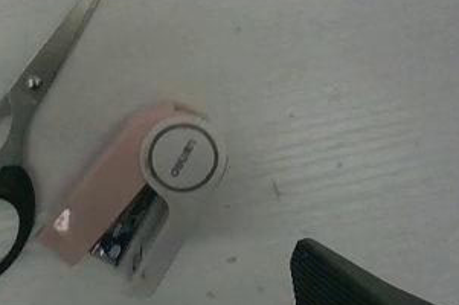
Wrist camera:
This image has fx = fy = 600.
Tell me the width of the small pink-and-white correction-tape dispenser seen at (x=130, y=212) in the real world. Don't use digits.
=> Four centimetres.
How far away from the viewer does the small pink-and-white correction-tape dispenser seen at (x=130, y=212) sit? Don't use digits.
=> Twenty centimetres.
